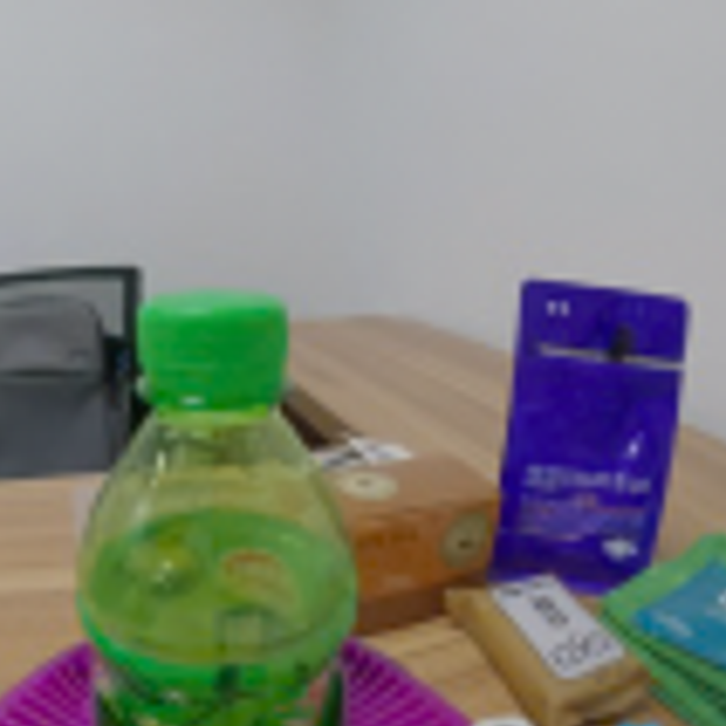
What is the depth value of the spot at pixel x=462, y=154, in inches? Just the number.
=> 47.8
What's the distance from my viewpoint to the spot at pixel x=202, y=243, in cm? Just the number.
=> 153.4
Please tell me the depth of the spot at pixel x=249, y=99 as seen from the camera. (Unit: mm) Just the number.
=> 1520
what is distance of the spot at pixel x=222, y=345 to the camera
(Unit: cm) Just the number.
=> 10.6
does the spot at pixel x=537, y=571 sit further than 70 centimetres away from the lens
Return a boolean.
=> False
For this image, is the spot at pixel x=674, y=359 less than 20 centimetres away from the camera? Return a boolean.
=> False
